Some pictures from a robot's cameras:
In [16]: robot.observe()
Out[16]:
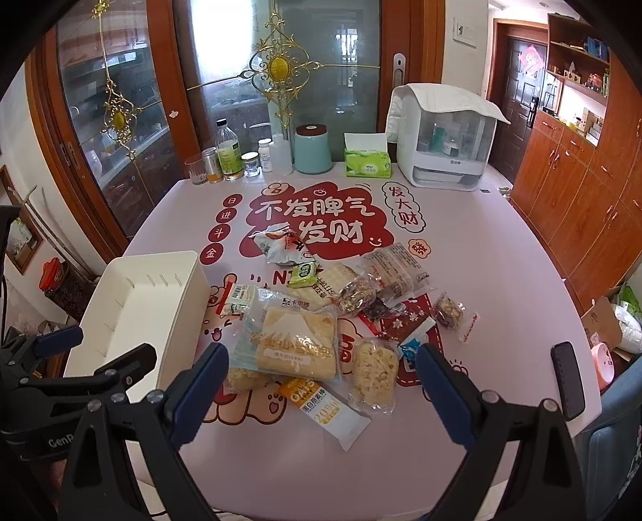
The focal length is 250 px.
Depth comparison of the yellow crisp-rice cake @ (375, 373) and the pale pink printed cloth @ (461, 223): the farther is the pale pink printed cloth.
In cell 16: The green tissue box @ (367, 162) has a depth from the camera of 61.8 cm.
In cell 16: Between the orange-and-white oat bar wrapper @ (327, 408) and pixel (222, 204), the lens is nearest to the orange-and-white oat bar wrapper @ (327, 408).
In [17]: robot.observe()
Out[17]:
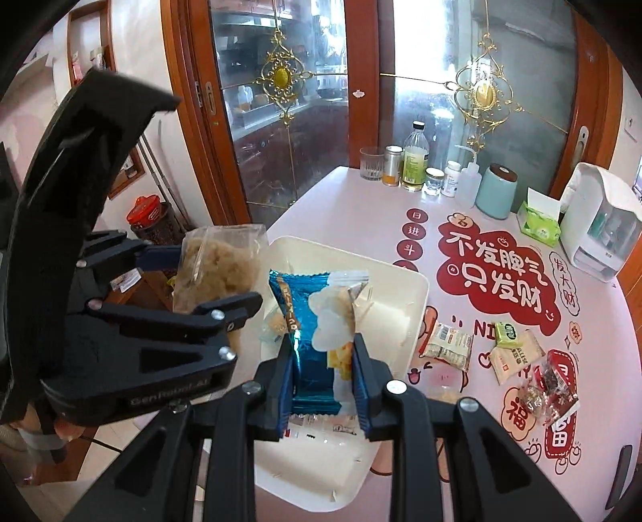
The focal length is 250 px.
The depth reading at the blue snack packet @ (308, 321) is 10.6 cm.
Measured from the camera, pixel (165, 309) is 118.7 cm away.
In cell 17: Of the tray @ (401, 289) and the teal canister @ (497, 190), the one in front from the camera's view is the tray.
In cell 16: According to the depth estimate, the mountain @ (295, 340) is 31.4 cm from the camera.
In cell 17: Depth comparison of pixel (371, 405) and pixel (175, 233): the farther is pixel (175, 233).
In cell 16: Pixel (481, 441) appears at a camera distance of 4.8 cm.
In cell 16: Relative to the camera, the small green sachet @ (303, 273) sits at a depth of 40.3 cm.
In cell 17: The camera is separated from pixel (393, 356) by 32.7 cm.
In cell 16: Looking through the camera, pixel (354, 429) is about 26.5 cm away.
